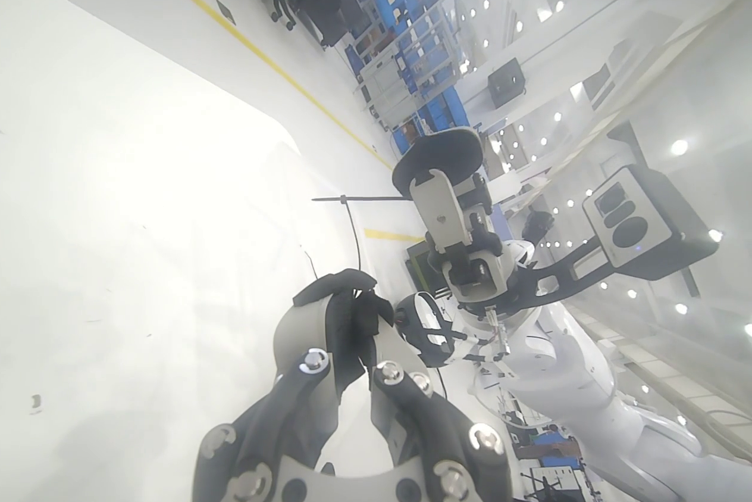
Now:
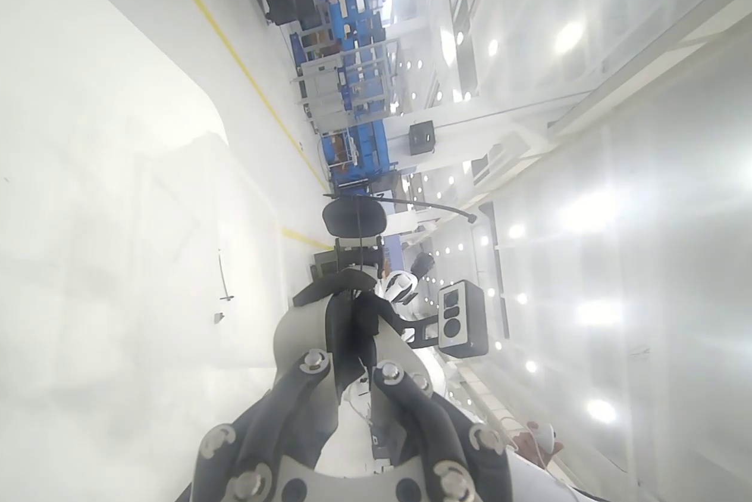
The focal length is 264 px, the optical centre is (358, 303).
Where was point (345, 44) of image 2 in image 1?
[398, 29]
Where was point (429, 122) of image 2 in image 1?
[512, 61]
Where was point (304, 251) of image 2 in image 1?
[396, 247]
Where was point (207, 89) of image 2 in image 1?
[287, 129]
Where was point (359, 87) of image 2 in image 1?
[420, 64]
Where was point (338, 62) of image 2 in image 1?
[394, 49]
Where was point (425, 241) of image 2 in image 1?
[535, 201]
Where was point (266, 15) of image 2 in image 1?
[321, 42]
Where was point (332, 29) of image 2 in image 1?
[382, 22]
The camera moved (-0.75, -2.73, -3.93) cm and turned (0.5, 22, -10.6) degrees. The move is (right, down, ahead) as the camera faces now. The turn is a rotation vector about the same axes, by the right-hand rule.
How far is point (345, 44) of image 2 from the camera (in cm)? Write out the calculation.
In image 1: (398, 29)
Lens distortion: small
With the camera's turn undone = (398, 29) rotated by (-0.5, -22, 10.6) degrees = (345, 41)
Shift in y = 41 - 44 = -3 px, too small to triangulate
Depth: about 515.5 cm
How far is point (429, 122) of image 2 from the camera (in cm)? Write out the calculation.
In image 1: (512, 61)
Lens distortion: small
With the camera's turn undone = (512, 61) rotated by (-0.5, -22, 10.6) degrees = (430, 120)
Shift in y = 120 - 122 = -2 px, too small to triangulate
Depth: about 632.9 cm
